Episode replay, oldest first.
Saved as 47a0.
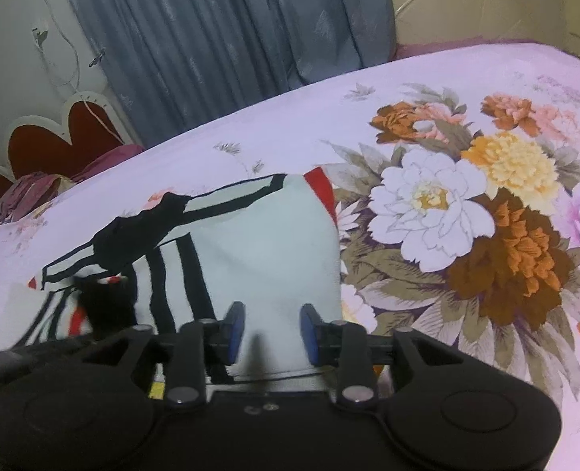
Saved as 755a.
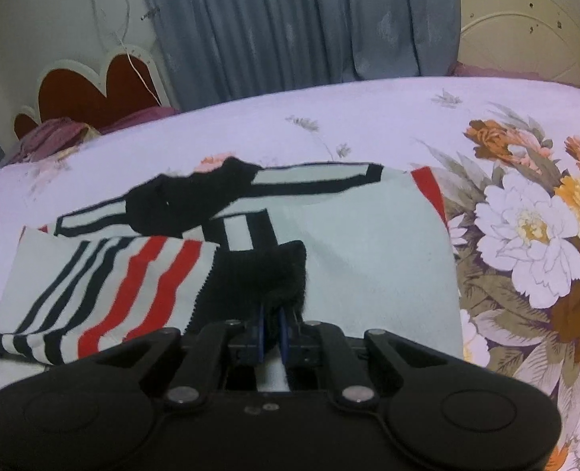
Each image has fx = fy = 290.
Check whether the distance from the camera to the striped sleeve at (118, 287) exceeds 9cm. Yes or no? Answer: Yes
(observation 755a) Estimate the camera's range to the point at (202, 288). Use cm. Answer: 19
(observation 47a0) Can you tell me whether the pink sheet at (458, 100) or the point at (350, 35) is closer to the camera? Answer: pink sheet at (458, 100)
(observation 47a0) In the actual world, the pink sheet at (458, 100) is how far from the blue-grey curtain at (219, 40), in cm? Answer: 130
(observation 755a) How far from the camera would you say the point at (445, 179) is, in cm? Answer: 25
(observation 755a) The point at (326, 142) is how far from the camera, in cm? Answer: 32
